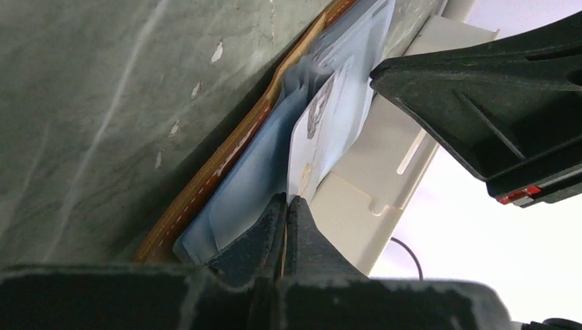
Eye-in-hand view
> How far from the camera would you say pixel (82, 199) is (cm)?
7.8cm
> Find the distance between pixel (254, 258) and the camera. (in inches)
3.4in
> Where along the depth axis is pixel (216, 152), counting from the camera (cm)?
10.7cm
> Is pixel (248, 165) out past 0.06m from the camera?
Yes
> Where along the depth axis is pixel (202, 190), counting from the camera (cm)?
10.3cm
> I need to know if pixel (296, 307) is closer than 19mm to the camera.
No
